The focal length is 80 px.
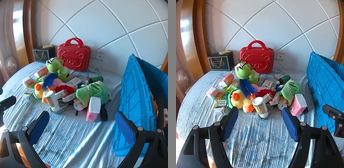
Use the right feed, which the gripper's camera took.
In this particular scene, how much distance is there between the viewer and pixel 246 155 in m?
0.24

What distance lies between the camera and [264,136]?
32.5 cm

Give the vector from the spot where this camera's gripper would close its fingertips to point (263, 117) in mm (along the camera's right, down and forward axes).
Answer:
(17, 130, 252)

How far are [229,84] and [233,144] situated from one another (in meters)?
0.42

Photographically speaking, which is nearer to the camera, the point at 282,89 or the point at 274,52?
the point at 282,89

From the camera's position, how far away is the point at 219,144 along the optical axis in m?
0.04

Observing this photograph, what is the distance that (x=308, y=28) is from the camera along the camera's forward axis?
515 mm

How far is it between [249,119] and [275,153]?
0.749 ft

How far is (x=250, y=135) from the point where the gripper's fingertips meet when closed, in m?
0.29

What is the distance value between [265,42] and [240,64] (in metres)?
0.37

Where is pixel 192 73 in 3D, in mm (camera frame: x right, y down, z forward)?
(-965, -168, 828)

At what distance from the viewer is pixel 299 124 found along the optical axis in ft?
0.23

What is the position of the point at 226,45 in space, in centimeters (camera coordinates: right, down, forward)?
(-36.4, -41.7, 74.0)

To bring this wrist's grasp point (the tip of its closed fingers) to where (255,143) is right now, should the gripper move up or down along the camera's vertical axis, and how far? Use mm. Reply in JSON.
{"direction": "down", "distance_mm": 235}

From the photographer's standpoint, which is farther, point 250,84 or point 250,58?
point 250,58

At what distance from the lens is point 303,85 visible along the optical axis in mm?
621

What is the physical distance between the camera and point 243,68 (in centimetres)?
47.9

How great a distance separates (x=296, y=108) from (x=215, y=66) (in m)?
0.82

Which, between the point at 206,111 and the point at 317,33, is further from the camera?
the point at 317,33

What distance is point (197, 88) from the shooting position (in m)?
0.56

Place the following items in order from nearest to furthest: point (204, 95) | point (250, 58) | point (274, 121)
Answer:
point (274, 121)
point (204, 95)
point (250, 58)

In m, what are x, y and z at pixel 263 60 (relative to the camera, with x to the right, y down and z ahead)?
(0.024, -0.193, 0.637)

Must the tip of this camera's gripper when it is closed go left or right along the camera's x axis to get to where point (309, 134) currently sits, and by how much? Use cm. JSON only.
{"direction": "right", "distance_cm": 4.8}

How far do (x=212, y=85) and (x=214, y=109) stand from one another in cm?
26.6

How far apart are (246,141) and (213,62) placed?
30.54 inches

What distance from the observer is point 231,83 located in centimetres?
57.6

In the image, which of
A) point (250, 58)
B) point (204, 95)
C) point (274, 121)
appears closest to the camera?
point (274, 121)
